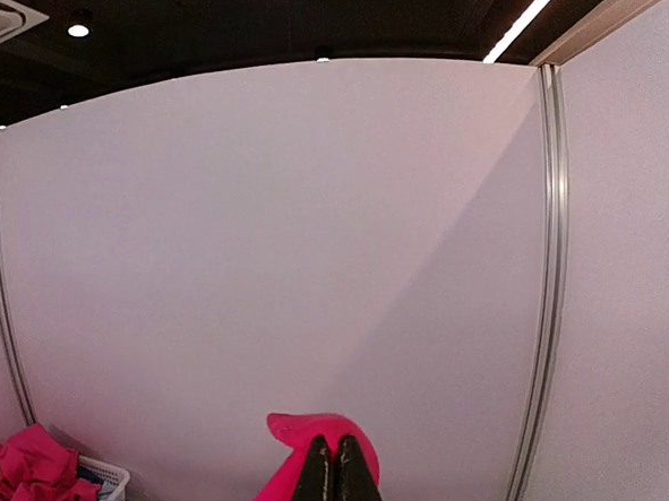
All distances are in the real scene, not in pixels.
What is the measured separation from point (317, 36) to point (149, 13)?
4.536 ft

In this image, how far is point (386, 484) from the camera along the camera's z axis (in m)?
0.661

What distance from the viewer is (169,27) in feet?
8.476

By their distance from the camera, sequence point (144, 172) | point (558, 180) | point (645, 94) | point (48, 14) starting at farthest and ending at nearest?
point (48, 14) → point (144, 172) → point (558, 180) → point (645, 94)

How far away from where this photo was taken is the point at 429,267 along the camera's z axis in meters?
0.602

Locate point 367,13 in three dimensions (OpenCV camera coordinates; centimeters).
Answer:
(27.0, -192.7, 272.4)

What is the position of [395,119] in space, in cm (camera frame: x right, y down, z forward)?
(9.6, -20.5, 57.6)

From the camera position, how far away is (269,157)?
604 mm

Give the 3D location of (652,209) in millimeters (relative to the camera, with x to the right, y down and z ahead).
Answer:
(353, -46, 326)

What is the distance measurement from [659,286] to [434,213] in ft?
1.155

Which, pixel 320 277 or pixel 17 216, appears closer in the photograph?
pixel 320 277

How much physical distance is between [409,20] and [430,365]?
3.025 metres

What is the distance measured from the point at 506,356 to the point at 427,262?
0.222 metres

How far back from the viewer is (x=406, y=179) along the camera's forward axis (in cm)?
58.8

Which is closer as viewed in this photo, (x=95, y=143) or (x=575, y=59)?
(x=575, y=59)

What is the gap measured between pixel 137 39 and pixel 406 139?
3.118 m

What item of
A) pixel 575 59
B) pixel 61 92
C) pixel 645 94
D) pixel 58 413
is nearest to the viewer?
pixel 645 94

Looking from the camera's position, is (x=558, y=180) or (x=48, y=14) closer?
(x=558, y=180)

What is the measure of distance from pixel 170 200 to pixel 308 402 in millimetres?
432

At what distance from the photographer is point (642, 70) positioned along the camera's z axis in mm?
310

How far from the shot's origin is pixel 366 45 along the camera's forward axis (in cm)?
292.6

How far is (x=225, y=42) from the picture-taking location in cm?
287.7

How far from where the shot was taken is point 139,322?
67.2 cm
